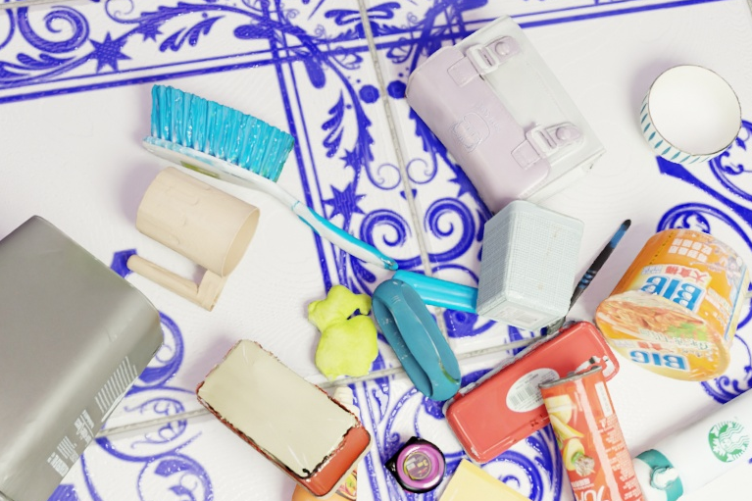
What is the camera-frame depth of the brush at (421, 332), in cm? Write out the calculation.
Edges: (381, 282), (452, 397)
Actual size parallel to the image plane ≈ 14.3 cm
Apparent size = √((452 − 381)² + (397 − 282)²) = 135 px
Focal length ≈ 900 px
Distance from the camera = focal length × actual size / apparent size = 900 × 14.3 / 135 = 95.3 cm
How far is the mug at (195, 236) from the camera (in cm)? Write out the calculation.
Edges: (137, 209), (241, 261)
Actual size parallel to the image plane ≈ 12.3 cm
Apparent size = √((241 − 137)² + (261 − 209)²) = 116 px
Distance from the camera = focal length × actual size / apparent size = 900 × 12.3 / 116 = 95.4 cm
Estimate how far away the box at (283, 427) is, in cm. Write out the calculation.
Edges: (218, 363), (351, 468)
Actual size parallel to the image plane ≈ 16.8 cm
Apparent size = √((351 − 218)² + (468 − 363)²) = 169 px
Distance from the camera = focal length × actual size / apparent size = 900 × 16.8 / 169 = 89.5 cm
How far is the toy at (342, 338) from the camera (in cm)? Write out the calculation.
Edges: (337, 285), (337, 379)
Actual size parallel to the image plane ≈ 10.2 cm
Apparent size = 379 − 285 = 94 px
Distance from the camera = focal length × actual size / apparent size = 900 × 10.2 / 94 = 97.7 cm
